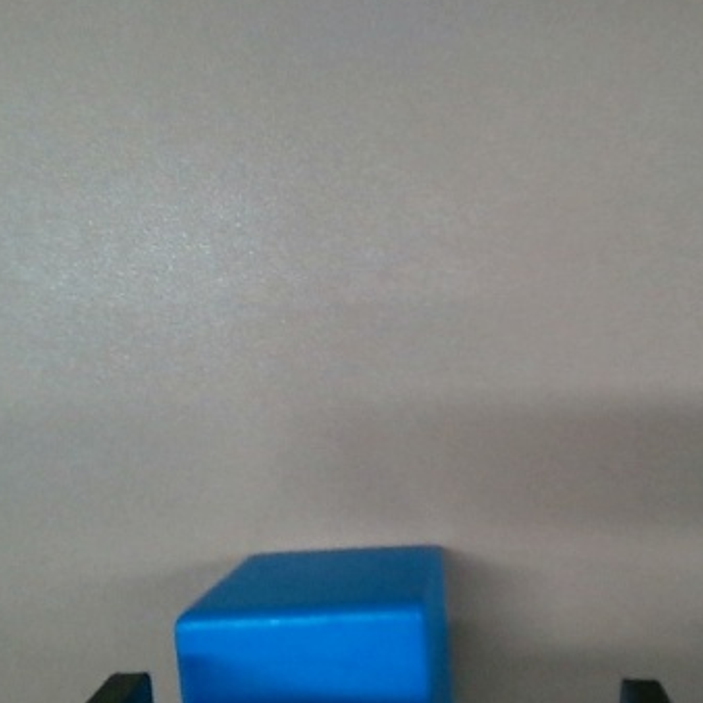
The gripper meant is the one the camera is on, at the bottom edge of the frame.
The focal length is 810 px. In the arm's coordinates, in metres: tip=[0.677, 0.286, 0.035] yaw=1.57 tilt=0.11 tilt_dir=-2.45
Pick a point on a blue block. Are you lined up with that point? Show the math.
Blue block: at (315, 695)
Spot straight below the gripper: (395, 699)
Error right in the picture ≈ -0.014 m
Error up in the picture ≈ 0.005 m
Picture right, in the arm's axes = (cos(yaw), sin(yaw)) = (cos(1.57), sin(1.57)) = (0.001, 1.000)
Picture up, in the arm's axes = (-sin(yaw), cos(yaw)) = (-1.000, 0.001)
Move = error right × picture right + error up × picture up = -0.014 × (0.001, 1.000) + 0.005 × (-1.000, 0.001) = (-0.005, -0.014) m
New position = tip + move = (0.677, 0.286) + (-0.005, -0.014) = (0.672, 0.272) m
Distance to move = √((-0.005)² + (-0.014)²) = 0.015 m
Lined up (within 0.02 m)? 0.015 < 0.02, so yes
